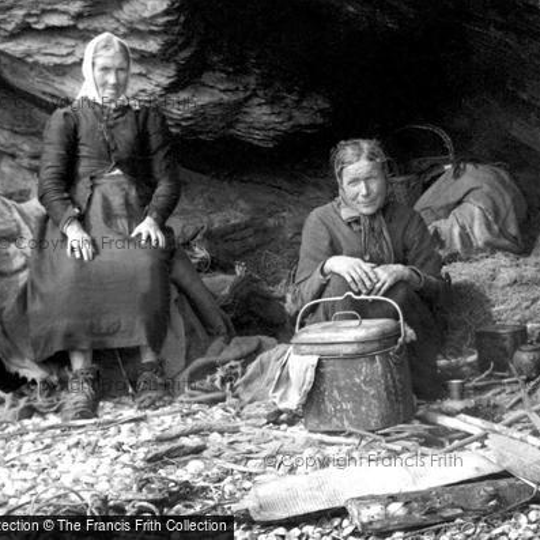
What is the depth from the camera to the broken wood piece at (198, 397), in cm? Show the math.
Opposite edges: (177, 396), (226, 399)
Physical span parallel to the image plane ≈ 29.3 cm
Span in pixels = √((226 − 177)² + (399 − 396)²) = 49 px
Focal length ≈ 950 px
Distance = focal length × physical span / span in pixels = 950 × 29.3 / 49 = 568.1 cm
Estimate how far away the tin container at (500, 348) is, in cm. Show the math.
Opposite edges: (474, 338), (527, 338)
Physical span parallel to the image plane ≈ 31.3 cm
Span in pixels = 527 − 474 = 53 px
Distance = focal length × physical span / span in pixels = 950 × 31.3 / 53 = 561.0 cm
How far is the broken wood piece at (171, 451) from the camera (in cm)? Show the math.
Opposite edges: (144, 458), (206, 445)
Physical span parallel to the image plane ≈ 31.3 cm
Span in pixels = √((206 − 144)² + (458 − 445)²) = 63 px
Distance = focal length × physical span / span in pixels = 950 × 31.3 / 63 = 472.0 cm
